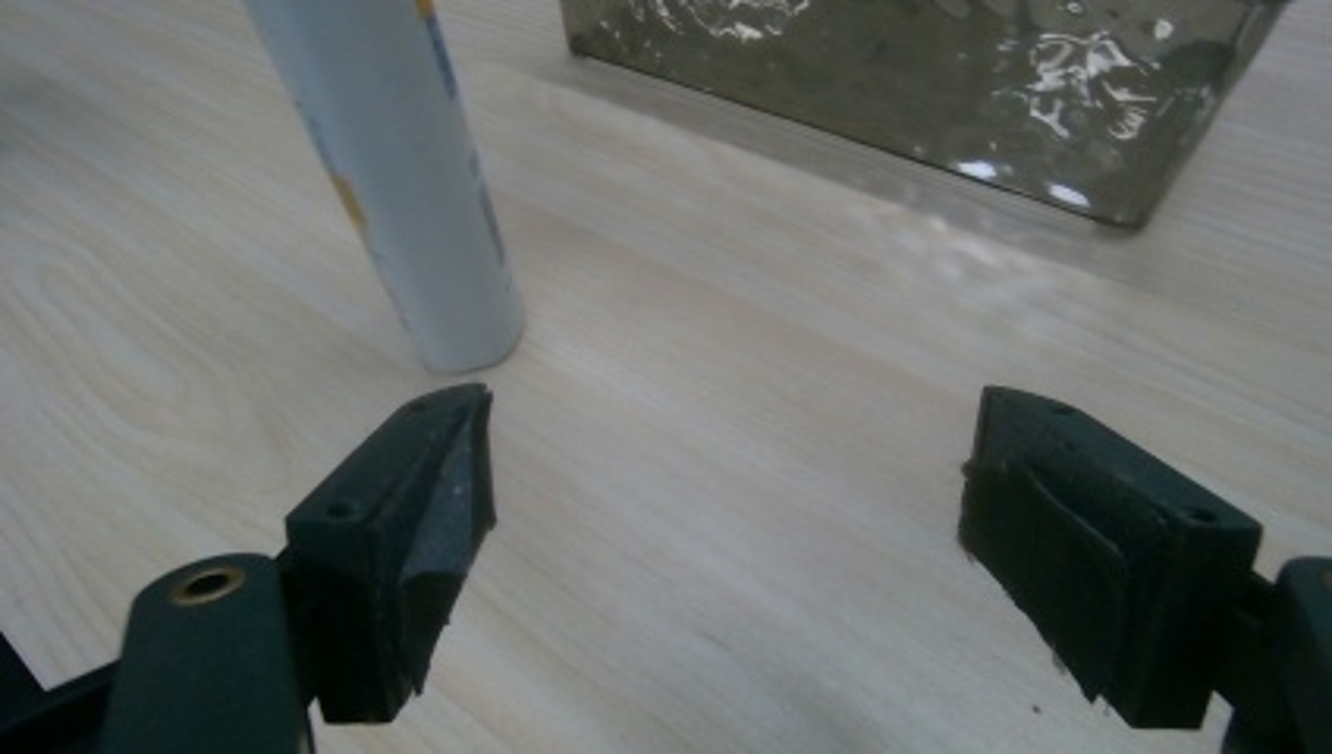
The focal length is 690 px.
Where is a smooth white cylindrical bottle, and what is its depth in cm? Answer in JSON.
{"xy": [359, 54], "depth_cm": 13.5}
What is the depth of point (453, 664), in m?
0.153
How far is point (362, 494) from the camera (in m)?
0.069
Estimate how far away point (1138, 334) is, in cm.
20.3
